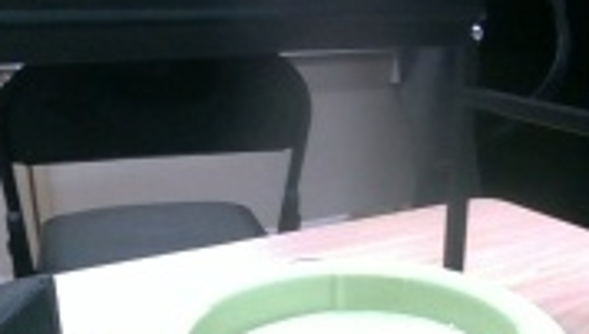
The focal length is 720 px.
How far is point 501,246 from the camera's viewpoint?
561mm

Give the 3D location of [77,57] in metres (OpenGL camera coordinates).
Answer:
(-0.091, 0.045, -0.319)

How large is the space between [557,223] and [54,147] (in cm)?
67.3

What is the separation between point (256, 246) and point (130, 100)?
0.482m

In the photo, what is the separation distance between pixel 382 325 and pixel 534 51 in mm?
1606

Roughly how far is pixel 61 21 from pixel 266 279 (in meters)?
0.200

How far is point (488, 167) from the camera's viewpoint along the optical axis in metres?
1.744

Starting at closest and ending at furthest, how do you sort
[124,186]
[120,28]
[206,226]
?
[120,28]
[206,226]
[124,186]

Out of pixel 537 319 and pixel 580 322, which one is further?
pixel 580 322

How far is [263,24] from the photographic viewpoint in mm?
356

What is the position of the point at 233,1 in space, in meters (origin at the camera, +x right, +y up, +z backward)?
(-0.027, 0.075, -0.346)

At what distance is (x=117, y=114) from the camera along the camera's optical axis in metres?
0.993

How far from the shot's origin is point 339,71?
1.888 meters

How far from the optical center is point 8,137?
3.168 feet

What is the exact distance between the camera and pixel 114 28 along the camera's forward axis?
0.324 metres

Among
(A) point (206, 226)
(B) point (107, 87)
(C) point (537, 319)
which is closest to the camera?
(C) point (537, 319)

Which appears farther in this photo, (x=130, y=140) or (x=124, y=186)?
(x=124, y=186)

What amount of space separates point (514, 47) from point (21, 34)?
152.2 centimetres

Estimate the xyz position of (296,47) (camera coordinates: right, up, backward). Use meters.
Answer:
(0.002, 0.058, -0.368)

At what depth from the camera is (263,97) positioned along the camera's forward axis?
1.043 metres

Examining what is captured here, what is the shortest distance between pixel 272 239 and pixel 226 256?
50 millimetres

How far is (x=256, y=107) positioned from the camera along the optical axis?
1050 millimetres

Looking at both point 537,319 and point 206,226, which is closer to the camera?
point 537,319
